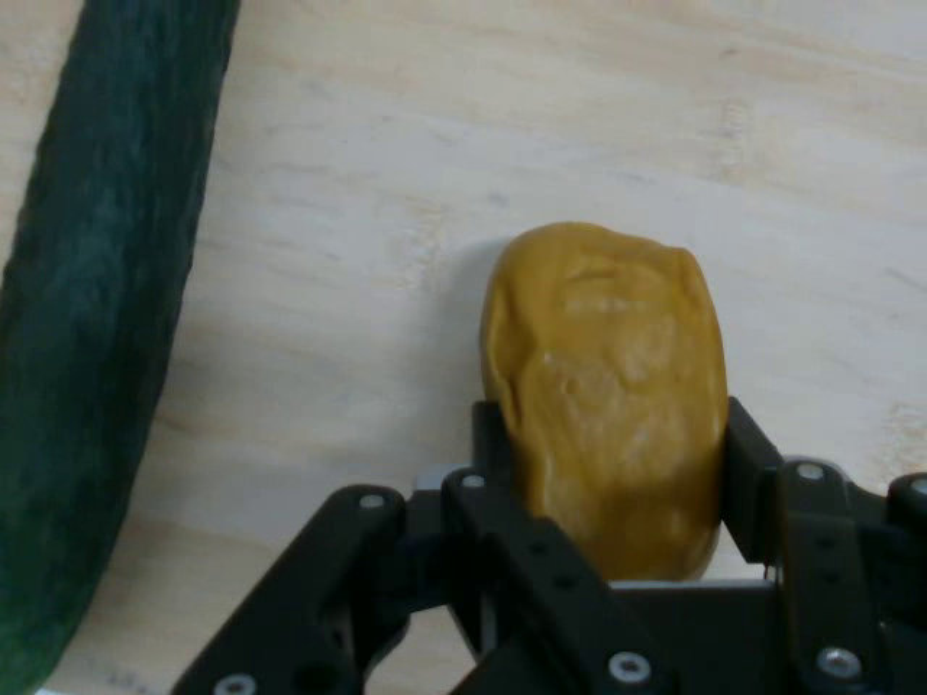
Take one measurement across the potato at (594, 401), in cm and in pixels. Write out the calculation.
Actual size: about 4.6 cm
Edge pixels: (497, 401), (727, 401)
Size in pixels = 727 - 497 = 230 px
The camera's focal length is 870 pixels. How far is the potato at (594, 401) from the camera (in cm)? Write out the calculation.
Depth = focal length * actual size / size in pixels = 870 * 4.6 / 230 = 17.4 cm
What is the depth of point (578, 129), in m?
0.223
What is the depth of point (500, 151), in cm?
22.1
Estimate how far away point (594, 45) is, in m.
0.227
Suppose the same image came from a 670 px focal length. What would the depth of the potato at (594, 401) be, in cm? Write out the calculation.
Depth = focal length * actual size / size in pixels = 670 * 4.6 / 230 = 13.4 cm
